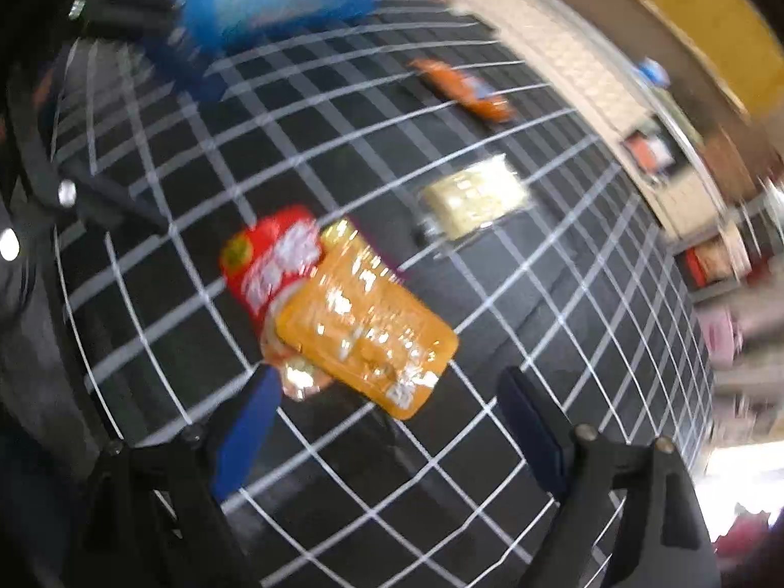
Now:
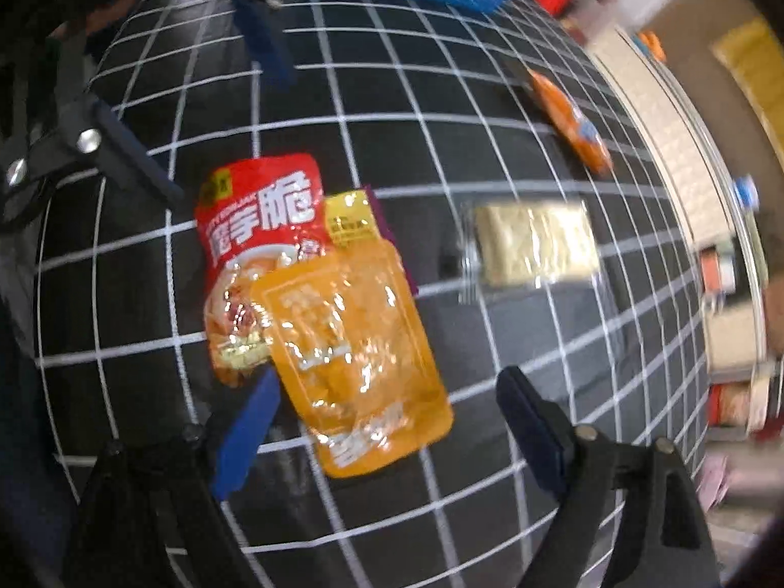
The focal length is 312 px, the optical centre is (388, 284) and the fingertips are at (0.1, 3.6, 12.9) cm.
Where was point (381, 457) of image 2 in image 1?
[427, 386]
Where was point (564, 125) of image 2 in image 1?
[463, 94]
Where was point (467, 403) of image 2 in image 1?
[468, 330]
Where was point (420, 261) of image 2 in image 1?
[398, 243]
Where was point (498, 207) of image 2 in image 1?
[437, 184]
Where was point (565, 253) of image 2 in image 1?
[498, 196]
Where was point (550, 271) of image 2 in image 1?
[492, 213]
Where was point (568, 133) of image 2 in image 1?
[469, 100]
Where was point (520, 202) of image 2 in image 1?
[452, 171]
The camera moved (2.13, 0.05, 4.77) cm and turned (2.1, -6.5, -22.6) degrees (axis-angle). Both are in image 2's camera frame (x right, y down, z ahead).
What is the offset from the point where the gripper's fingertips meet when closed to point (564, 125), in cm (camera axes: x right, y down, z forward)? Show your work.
In image 1: (463, 94)
Lens distortion: too large to triangulate
Estimated depth ≈ 18.9 cm
Right of the camera ≈ 13.5 cm
Down from the camera ≈ -12.3 cm
From the fingertips = (right, down, depth) - fingertips = (13.5, -12.3, 18.9) - (0.1, 3.6, 12.9) = (13.4, -15.9, 6.0) cm
Between the fingers? no
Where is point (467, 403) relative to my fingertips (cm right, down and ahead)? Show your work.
In image 1: (468, 330)
Lens distortion: too large to triangulate
Estimated depth ≈ 13.3 cm
Right of the camera ≈ 3.6 cm
Down from the camera ≈ 5.5 cm
From the fingertips = (right, down, depth) - fingertips = (3.6, 5.5, 13.3) - (0.1, 3.6, 12.9) = (3.5, 1.9, 0.4) cm
Between the fingers? no
